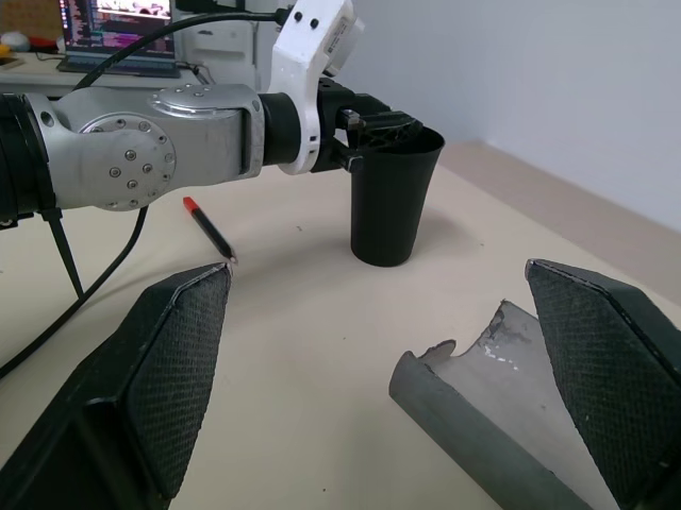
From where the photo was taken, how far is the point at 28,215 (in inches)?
8.58

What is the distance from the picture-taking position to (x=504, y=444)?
0.215 m

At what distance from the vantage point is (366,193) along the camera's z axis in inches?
14.54

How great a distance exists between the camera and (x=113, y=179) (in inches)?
8.81

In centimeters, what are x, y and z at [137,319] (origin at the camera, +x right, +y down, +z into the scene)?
(-3.2, 1.0, 6.8)

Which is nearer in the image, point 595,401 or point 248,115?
point 595,401

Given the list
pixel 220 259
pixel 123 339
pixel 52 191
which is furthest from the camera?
pixel 220 259

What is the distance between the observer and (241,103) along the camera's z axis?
0.256 meters

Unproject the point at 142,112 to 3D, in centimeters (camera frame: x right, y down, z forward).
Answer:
(-10.3, -7.7, 22.3)

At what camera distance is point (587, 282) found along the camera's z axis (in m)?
0.079

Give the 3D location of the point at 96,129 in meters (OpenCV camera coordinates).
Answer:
(-0.120, -0.064, 0.209)

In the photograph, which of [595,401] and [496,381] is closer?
[595,401]

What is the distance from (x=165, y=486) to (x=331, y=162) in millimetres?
275

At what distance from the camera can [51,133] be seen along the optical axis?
201 mm

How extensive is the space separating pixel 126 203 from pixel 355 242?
0.707ft

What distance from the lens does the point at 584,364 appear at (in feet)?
0.255

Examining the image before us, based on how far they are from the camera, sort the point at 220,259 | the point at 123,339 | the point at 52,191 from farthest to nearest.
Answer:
the point at 220,259
the point at 52,191
the point at 123,339

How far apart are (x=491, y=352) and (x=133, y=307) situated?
0.284m

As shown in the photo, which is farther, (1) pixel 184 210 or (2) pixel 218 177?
(1) pixel 184 210

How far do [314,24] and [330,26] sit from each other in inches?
0.50

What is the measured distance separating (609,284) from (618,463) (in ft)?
0.099

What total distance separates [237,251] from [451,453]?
0.832ft

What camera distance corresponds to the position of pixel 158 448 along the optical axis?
0.064 m
